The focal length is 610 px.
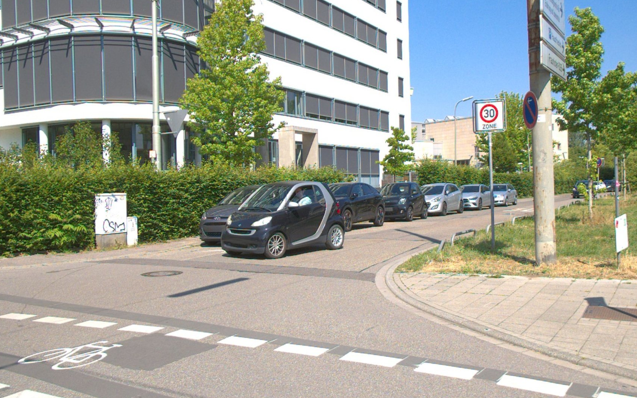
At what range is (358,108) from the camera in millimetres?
45081

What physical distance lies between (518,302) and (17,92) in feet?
75.0

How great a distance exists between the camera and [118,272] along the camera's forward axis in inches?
408

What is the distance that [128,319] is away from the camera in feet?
21.9

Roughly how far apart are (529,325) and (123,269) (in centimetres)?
711

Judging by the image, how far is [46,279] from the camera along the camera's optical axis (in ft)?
32.6

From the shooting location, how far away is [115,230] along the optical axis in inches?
617

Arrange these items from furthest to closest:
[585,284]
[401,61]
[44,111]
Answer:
[401,61] → [44,111] → [585,284]

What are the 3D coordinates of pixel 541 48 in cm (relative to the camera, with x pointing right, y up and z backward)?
(336, 216, -913)

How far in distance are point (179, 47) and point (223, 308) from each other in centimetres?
1920

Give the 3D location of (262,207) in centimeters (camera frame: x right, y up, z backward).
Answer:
(-120, -17, -1292)

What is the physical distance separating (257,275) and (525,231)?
25.6 ft

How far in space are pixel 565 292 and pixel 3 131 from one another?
25072mm

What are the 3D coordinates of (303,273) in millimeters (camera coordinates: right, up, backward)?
(-242, -1120, -9574)

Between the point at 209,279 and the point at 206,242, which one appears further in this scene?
the point at 206,242

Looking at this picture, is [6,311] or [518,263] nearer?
[6,311]

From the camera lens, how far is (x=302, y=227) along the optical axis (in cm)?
1334

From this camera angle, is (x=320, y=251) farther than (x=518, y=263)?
Yes

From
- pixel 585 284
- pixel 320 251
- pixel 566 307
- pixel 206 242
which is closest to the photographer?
pixel 566 307

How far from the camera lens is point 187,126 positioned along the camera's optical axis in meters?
26.6

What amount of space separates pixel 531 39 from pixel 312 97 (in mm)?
29986

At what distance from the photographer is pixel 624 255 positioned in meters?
9.14

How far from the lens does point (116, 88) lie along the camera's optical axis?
2296 cm
